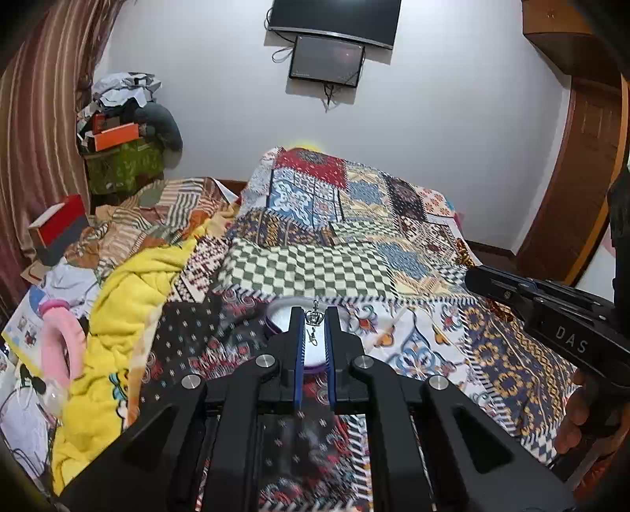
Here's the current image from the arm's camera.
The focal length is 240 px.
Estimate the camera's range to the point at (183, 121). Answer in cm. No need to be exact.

126 cm

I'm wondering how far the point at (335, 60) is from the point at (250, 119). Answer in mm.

634 mm

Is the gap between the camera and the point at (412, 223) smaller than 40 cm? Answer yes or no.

No

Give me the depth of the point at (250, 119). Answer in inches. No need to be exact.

51 in

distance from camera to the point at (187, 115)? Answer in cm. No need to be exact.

124 cm

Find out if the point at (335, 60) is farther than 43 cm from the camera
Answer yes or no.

Yes

